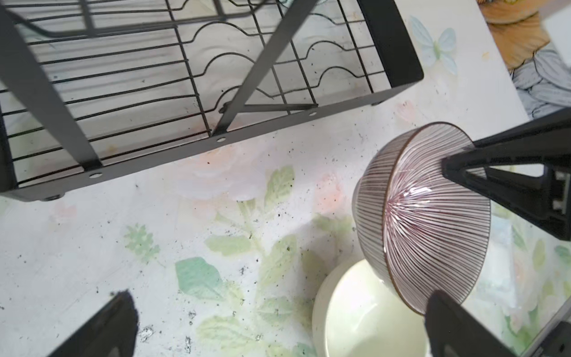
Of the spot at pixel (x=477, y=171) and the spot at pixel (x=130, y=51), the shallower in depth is the spot at pixel (x=477, y=171).
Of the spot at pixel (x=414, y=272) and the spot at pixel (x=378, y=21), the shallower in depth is the spot at pixel (x=414, y=272).
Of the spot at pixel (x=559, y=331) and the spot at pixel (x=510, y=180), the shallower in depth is the spot at pixel (x=510, y=180).
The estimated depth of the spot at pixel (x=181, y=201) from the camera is 29.5cm.
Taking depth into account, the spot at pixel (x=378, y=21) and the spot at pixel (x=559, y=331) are 48.4cm apart.
